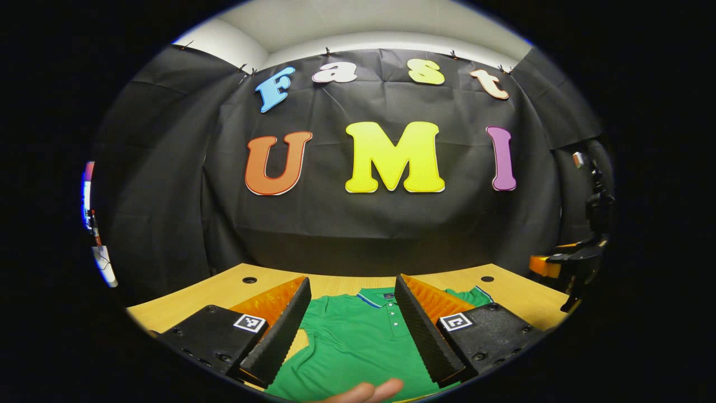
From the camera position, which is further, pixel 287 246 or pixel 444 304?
pixel 287 246

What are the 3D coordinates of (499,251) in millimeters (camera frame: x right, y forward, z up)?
(594, 546, -219)

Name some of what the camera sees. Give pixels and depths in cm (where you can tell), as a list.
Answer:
- black stand (582,252)
- wooden table (224,291): 35.9 cm
- green polo shirt (358,341)

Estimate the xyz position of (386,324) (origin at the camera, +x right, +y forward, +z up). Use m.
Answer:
(0.065, 0.307, -0.297)

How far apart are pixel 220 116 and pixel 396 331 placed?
1.232 meters

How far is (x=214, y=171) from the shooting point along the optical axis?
61.4 centimetres

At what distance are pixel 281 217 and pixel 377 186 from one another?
0.367 metres

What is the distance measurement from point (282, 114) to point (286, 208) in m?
0.508

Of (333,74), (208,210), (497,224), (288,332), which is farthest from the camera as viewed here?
(333,74)

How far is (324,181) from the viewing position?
0.621 meters

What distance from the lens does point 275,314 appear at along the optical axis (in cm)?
7.8

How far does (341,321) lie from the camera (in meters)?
0.321

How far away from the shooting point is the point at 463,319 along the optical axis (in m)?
0.060

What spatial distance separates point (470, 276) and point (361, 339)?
0.468 meters

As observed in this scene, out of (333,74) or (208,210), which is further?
(333,74)

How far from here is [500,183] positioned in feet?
1.694

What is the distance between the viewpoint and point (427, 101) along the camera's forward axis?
601 millimetres

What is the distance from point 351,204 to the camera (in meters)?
0.598
